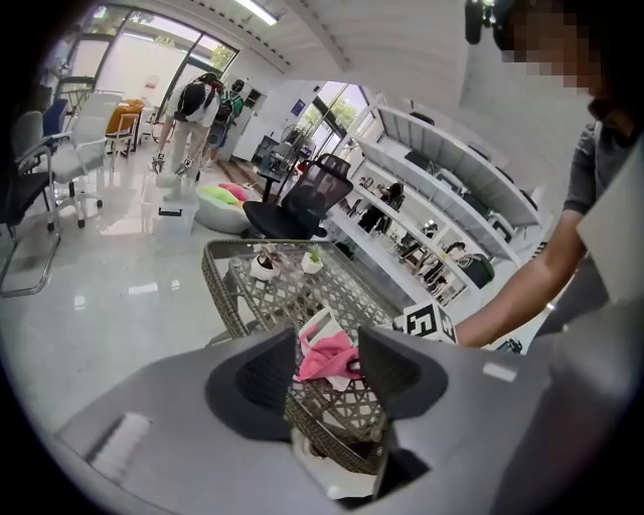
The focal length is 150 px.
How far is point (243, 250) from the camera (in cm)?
38.8
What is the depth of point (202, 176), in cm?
176.9
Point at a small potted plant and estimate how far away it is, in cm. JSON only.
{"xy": [312, 260], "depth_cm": 46.7}
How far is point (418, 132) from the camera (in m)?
1.098
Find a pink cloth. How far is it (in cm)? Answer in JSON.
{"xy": [327, 358], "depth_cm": 24.0}
